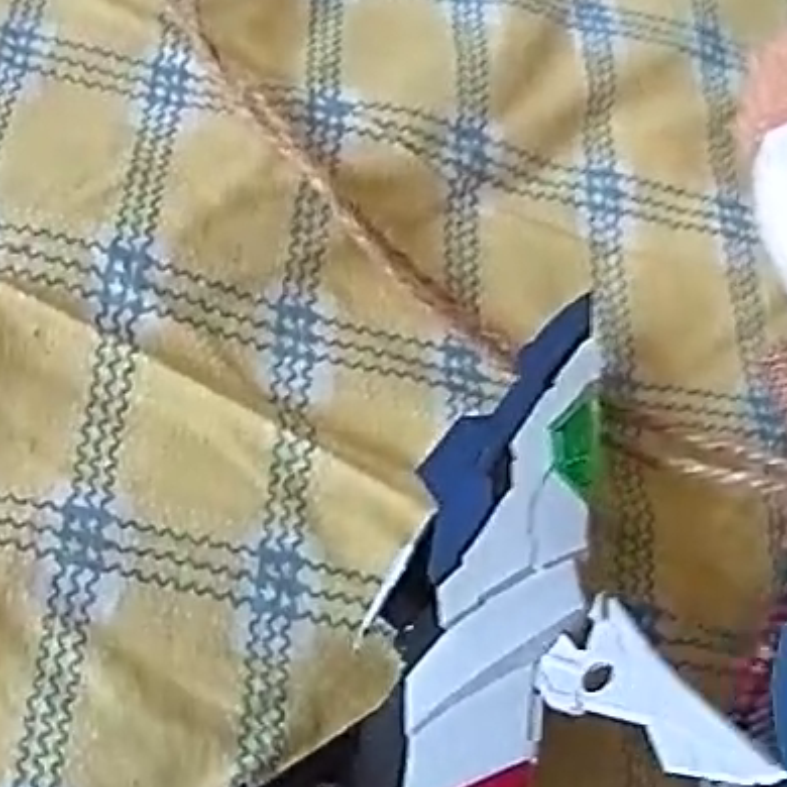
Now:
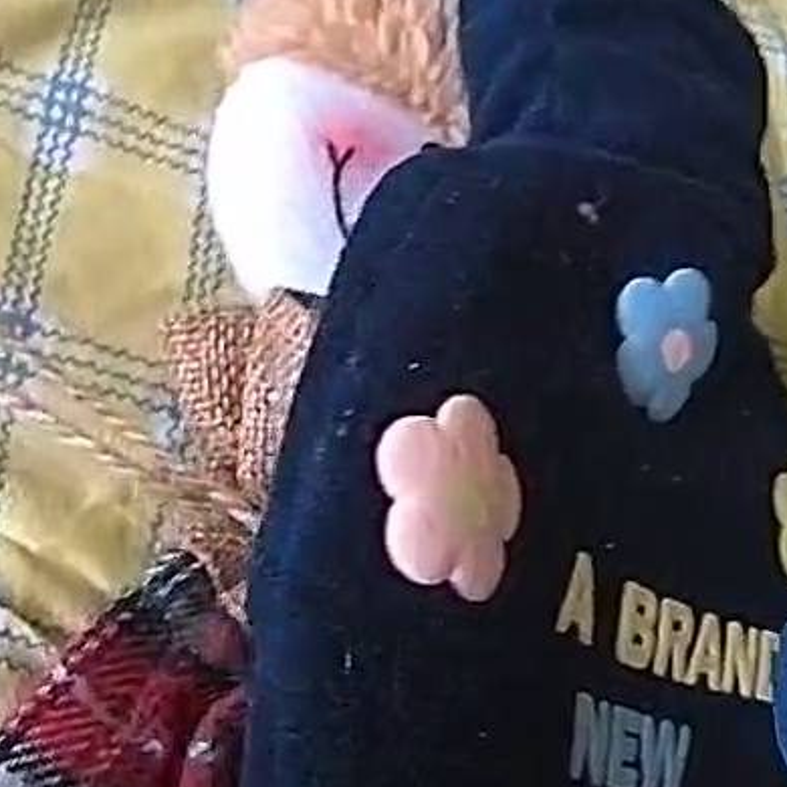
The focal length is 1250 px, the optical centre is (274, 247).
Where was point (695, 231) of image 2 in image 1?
out of view
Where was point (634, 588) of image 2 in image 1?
out of view
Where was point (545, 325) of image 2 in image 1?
out of view
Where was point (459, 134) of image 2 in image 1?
out of view
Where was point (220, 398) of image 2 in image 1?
out of view
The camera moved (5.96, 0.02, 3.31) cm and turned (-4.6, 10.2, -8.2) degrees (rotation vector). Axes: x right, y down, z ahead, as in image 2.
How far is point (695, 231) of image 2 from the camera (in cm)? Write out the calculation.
Match in image 1: out of view, so can't triangulate
Estimated depth: about 16.2 cm
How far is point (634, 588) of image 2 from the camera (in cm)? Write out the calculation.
Match in image 1: out of view, so can't triangulate
Estimated depth: about 14.8 cm
